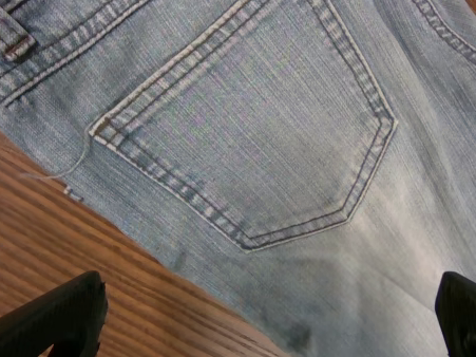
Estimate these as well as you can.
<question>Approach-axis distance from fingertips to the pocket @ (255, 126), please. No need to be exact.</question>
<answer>13 cm</answer>
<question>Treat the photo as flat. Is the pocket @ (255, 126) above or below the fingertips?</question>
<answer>above</answer>
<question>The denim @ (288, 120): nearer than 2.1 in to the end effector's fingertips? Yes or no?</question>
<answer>no</answer>
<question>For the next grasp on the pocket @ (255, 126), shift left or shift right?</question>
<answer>left</answer>
